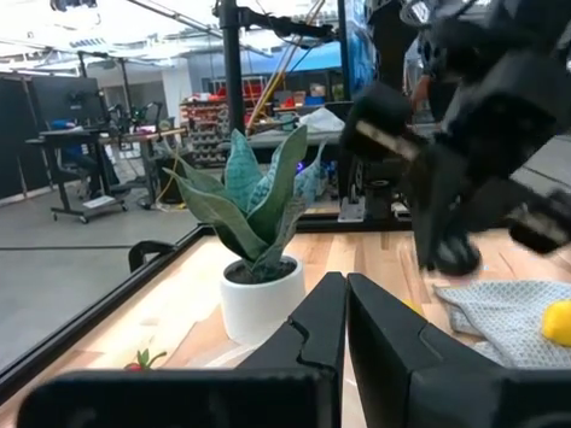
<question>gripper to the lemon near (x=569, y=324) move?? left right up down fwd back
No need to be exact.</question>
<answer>227 mm right, 154 mm down, 204 mm forward</answer>
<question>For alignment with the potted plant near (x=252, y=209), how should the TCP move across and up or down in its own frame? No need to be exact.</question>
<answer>67 mm left, 68 mm down</answer>
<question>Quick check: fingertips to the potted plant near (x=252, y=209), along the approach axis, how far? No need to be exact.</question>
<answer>279 mm</answer>
